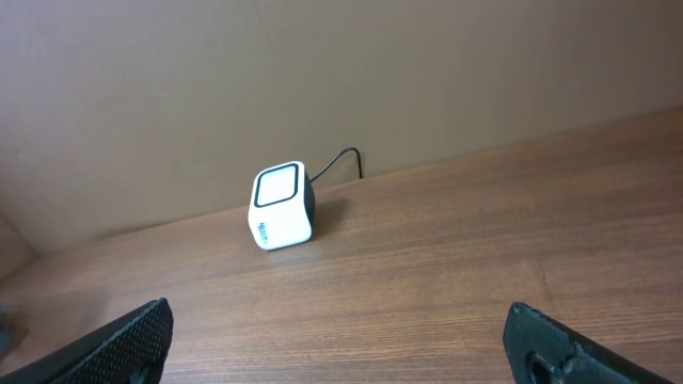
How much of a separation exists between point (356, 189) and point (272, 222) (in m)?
0.176

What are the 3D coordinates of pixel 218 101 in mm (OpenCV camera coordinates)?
(-214, -159, 616)

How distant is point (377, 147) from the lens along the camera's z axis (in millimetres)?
607

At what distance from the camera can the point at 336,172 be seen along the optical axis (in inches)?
25.35

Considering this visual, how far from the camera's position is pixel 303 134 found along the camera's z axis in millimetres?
619

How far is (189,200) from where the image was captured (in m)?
0.735

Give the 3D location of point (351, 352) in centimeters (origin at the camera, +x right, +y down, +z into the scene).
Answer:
(1.2, 14.5, 30.9)

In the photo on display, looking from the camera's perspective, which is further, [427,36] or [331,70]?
[331,70]

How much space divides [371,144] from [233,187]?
0.296 meters

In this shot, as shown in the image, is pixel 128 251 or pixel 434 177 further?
pixel 128 251

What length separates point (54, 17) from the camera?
1.940 ft

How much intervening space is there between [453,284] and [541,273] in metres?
0.079

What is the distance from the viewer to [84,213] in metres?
0.806

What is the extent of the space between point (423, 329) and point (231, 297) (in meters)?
0.254

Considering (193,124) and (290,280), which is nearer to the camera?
(290,280)

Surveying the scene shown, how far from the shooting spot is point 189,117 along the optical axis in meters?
0.640

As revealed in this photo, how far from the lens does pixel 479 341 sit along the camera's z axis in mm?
278

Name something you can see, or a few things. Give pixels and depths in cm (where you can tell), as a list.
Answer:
- thin black cable (350, 148)
- scanner (283, 206): 48.9 cm
